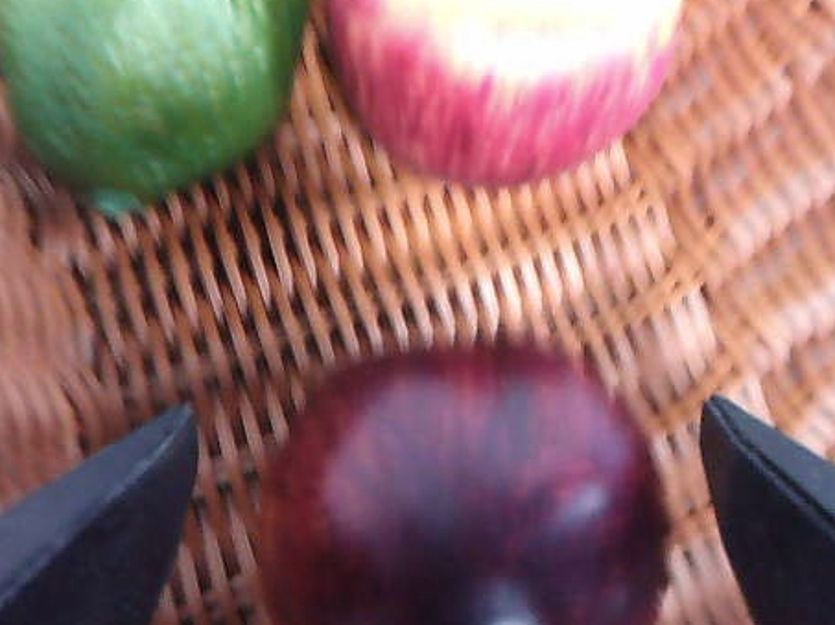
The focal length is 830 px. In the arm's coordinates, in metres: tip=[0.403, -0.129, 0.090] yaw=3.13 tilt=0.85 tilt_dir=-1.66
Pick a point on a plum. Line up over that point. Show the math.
Plum: at (467, 507)
Where the gripper would land: (459, 425)
Gap right in the image ≈ -0.001 m
Gap up in the image ≈ -0.013 m
Image right, in the arm's axes = (cos(yaw), sin(yaw)) = (cos(3.13), sin(3.13)) = (-1.000, 0.012)
Image up, in the arm's axes = (-sin(yaw), cos(yaw)) = (-0.012, -1.000)
Move = gap right × image right + gap up × image up = -0.001 × (-1.000, 0.012) + (-0.013) × (-0.012, -1.000) = (0.001, 0.013) m
New position = tip + move = (0.403, -0.129) + (0.001, 0.013) = (0.404, -0.116) m
Length of the move = √(0.001² + 0.013²) = 0.013 m
Lined up before moving (within 0.02 m)? 0.013 < 0.02, so yes
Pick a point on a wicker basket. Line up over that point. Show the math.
Wicker basket: at (806, 242)
Where the gripper would land: (459, 425)
Gap right in the image ≈ 0.073 m
Gap up in the image ≈ 0.045 m
Image right, in the arm's axes = (cos(yaw), sin(yaw)) = (cos(3.13), sin(3.13)) = (-1.000, 0.012)
Image up, in the arm's axes = (-sin(yaw), cos(yaw)) = (-0.012, -1.000)
Move = gap right × image right + gap up × image up = 0.073 × (-1.000, 0.012) + 0.045 × (-0.012, -1.000) = (-0.074, -0.044) m
New position = tip + move = (0.403, -0.129) + (-0.074, -0.044) = (0.329, -0.173) m
Length of the move = √((-0.074)² + (-0.044)²) = 0.086 m
Lined up before moving (within 0.02 m)? 0.086 ≥ 0.02, so no
